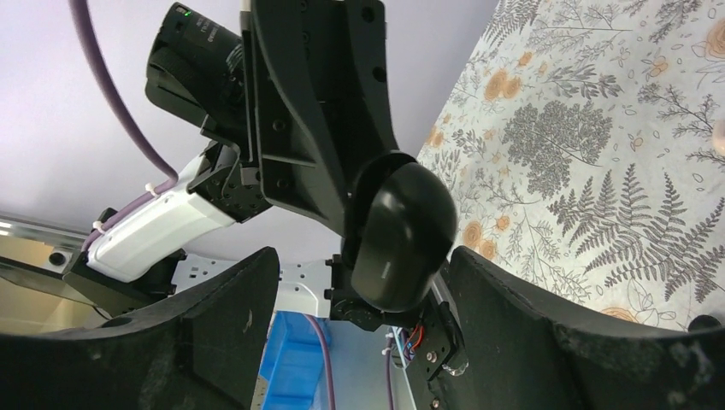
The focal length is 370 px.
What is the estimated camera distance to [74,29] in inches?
21.54

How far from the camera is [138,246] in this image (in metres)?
0.370

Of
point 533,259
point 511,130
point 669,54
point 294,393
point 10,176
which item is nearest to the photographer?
point 669,54

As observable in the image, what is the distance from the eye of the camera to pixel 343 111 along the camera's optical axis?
0.647ft

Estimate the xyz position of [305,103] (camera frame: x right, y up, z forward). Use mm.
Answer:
(-26, 45, 159)

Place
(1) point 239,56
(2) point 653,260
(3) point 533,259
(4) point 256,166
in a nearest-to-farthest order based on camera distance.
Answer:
(4) point 256,166, (1) point 239,56, (2) point 653,260, (3) point 533,259

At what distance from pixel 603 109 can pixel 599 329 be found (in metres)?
0.360

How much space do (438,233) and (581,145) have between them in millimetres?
318

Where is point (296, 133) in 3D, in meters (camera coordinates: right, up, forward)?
(-0.034, 0.037, 0.180)

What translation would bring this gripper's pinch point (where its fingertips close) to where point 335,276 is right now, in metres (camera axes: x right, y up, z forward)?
(-0.038, -0.067, 0.322)

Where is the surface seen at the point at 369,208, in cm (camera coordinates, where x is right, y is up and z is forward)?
(0.1, 0.0, 13.1)

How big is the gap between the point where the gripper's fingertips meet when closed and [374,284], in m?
0.018

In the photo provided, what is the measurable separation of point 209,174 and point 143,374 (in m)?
0.273

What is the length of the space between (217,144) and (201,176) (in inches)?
1.35

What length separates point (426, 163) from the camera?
661 mm

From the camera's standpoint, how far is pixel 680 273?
0.256 metres

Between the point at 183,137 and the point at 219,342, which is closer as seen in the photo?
the point at 219,342

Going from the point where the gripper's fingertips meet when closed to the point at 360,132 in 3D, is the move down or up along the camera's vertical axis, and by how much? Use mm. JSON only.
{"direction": "up", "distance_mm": 56}

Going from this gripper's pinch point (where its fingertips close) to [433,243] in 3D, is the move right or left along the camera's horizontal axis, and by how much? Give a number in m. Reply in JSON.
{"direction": "right", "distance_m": 0.023}

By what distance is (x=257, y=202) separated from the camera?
1.040 ft

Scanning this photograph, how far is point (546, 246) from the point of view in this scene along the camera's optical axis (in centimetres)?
36.9

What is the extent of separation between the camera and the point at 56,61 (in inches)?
22.21

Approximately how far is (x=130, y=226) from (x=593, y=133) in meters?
0.457

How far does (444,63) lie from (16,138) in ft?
2.446

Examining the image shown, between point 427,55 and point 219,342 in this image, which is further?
point 427,55

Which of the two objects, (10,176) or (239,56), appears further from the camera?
(10,176)

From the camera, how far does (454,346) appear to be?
0.451m
